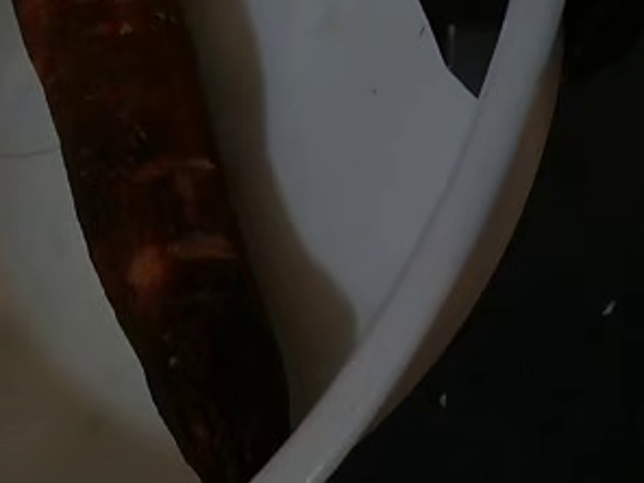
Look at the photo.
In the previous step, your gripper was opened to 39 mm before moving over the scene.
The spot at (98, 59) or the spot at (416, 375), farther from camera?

the spot at (98, 59)

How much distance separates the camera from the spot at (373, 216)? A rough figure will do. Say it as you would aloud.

twelve centimetres

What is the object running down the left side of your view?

It is a long, reddish-brown object with a wrinkled surface that looks like a sausage or a root vegetable.

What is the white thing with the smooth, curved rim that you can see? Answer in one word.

Dish

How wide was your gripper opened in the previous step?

My gripper was opened to 39 mm.

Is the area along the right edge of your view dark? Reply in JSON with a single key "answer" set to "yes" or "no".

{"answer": "yes"}

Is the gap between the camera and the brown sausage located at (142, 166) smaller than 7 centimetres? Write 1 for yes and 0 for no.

0

